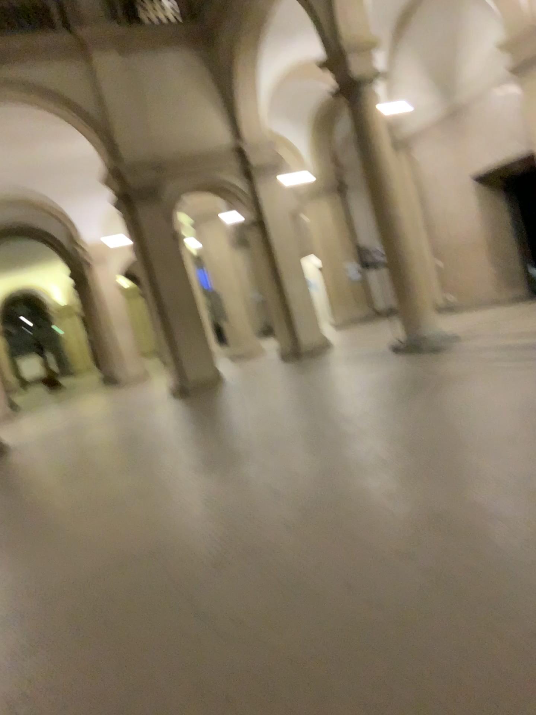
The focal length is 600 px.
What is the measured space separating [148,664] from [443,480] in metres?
1.85

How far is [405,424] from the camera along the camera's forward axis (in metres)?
4.59

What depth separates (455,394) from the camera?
4977 millimetres

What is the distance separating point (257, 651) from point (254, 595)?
421 mm

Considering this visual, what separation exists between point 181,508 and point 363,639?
6.98 ft

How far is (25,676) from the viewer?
2.57 m

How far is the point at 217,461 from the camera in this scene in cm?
497

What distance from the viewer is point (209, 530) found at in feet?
11.8

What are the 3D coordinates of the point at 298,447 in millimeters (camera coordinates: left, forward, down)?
(-259, 4801, 783)

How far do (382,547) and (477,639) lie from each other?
2.70ft

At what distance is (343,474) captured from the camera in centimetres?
393

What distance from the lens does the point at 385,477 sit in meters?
3.67

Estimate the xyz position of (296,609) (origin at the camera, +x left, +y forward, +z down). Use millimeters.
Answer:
(-123, 2502, 1088)

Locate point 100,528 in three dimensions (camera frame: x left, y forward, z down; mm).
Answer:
(1158, 4152, 1242)

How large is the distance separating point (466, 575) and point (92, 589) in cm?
199

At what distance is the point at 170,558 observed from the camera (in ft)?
11.0

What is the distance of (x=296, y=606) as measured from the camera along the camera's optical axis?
99.3 inches
